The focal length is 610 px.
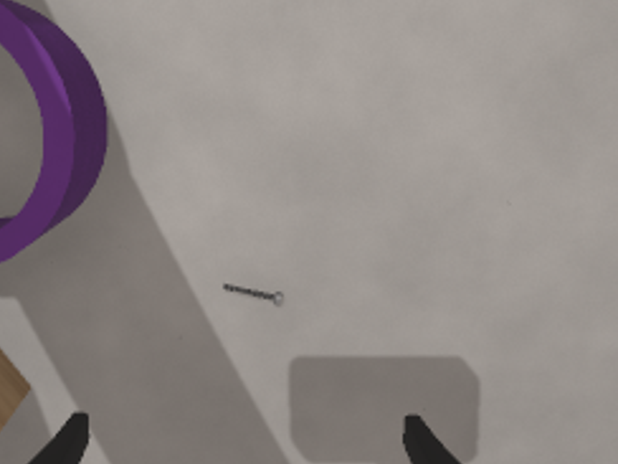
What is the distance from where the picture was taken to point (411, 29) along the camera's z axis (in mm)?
236

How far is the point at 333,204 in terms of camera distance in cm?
24.9

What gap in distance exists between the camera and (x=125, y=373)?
25.7cm

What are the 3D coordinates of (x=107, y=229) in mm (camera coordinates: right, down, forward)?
(-83, -1, 242)

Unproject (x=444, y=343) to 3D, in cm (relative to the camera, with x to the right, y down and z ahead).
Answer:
(5.7, 4.8, 26.8)

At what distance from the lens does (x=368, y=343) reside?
0.868 ft

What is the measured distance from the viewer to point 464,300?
0.264 meters

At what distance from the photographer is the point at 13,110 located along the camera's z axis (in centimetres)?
22.7

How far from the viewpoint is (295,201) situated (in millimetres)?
247

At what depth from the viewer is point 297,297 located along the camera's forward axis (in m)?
0.257
